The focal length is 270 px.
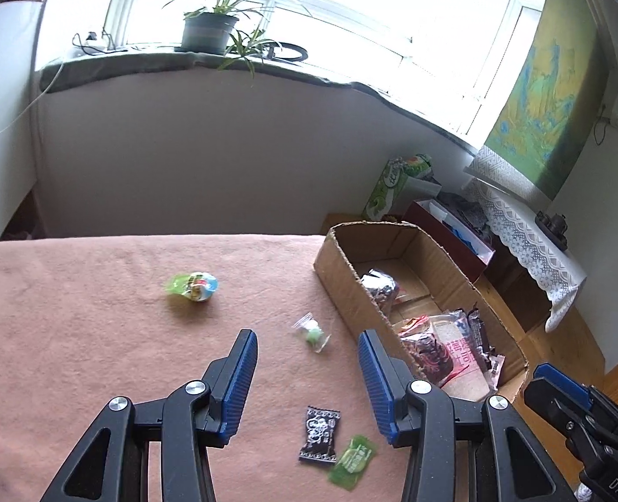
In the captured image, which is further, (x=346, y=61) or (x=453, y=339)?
(x=346, y=61)

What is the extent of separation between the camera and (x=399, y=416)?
0.068 metres

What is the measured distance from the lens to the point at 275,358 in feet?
0.741

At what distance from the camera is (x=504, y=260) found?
1.153 metres

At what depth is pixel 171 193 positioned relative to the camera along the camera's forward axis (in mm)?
678

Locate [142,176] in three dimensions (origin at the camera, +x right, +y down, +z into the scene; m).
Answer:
(-0.441, -0.206, 0.603)

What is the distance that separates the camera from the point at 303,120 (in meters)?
0.677

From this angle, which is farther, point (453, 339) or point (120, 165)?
point (120, 165)

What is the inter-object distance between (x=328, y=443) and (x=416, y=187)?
0.845 meters

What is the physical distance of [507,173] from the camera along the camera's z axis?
107.6cm

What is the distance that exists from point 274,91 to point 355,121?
0.263 metres

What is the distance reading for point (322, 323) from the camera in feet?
0.892

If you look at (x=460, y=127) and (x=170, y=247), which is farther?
(x=460, y=127)

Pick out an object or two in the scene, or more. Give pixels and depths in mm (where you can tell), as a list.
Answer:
- potted plant (208, 30)
- green sweet (313, 332): 246 mm
- round jelly cup (195, 286): 231 mm
- table (72, 326)
- black wrapper (320, 435): 173 mm
- green wrapper (353, 460): 164 mm

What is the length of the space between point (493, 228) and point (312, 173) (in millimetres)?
830

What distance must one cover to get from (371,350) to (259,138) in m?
0.681

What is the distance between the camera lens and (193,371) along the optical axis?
0.626 feet

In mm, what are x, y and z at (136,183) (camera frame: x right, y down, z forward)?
(-463, -189, 608)
